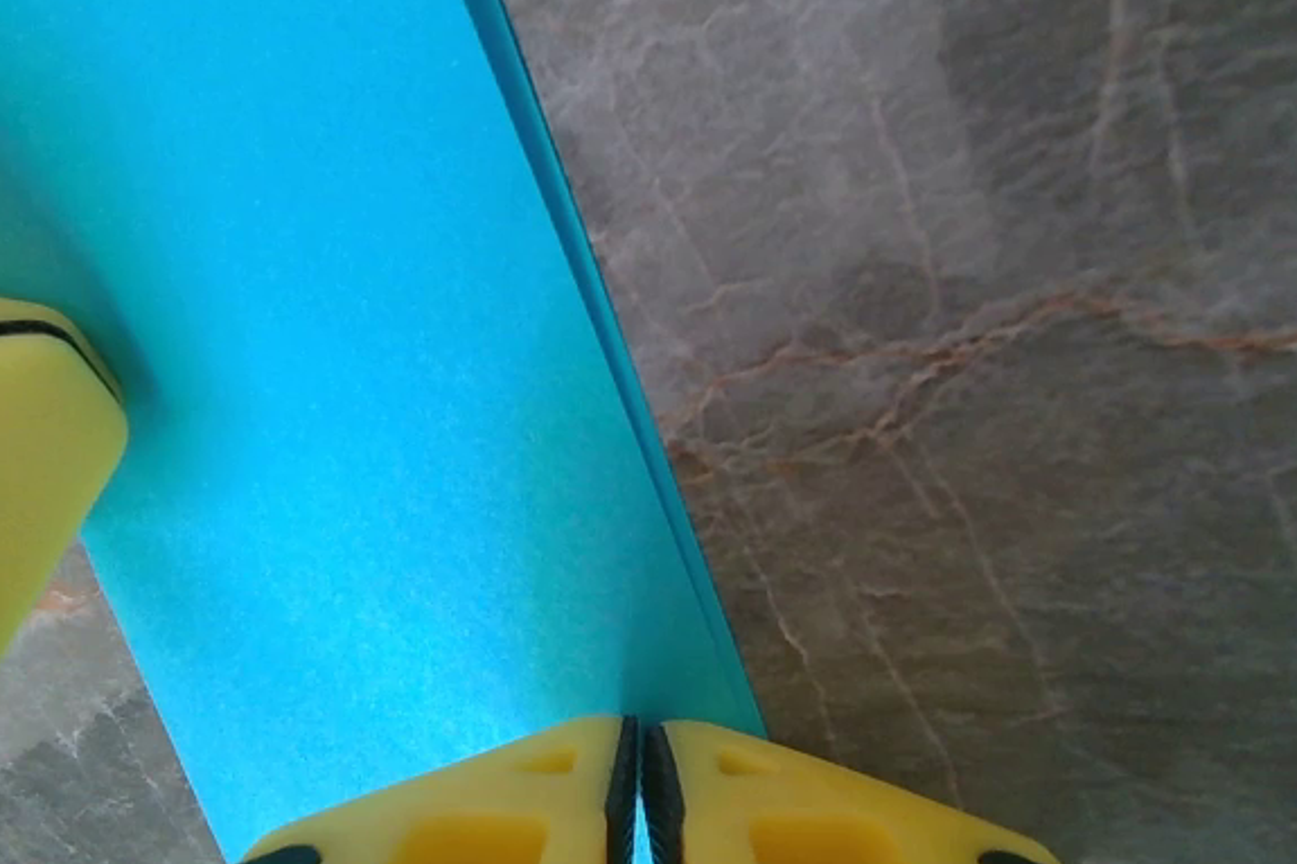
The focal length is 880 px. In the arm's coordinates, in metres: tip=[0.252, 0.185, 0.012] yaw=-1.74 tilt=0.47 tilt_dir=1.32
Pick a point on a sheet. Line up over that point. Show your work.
Sheet: at (305, 339)
Spot straight below the gripper: (653, 753)
Gap right in the picture ≈ -0.038 m
Gap up in the picture ≈ 0.041 m
Picture right, in the arm's axes = (cos(yaw), sin(yaw)) = (cos(-1.74), sin(-1.74)) = (-0.168, -0.986)
Picture up, in the arm's axes = (-sin(yaw), cos(yaw)) = (0.986, -0.168)
Move = gap right × picture right + gap up × picture up = -0.038 × (-0.168, -0.986) + 0.041 × (0.986, -0.168) = (0.047, 0.031) m
Goal = tip + move = (0.252, 0.185) + (0.047, 0.031) = (0.299, 0.216) m
Length of the move = √(0.047² + 0.031²) = 0.056 m
Lined up already (within 0.02 m)? 0.056 ≥ 0.02, so no
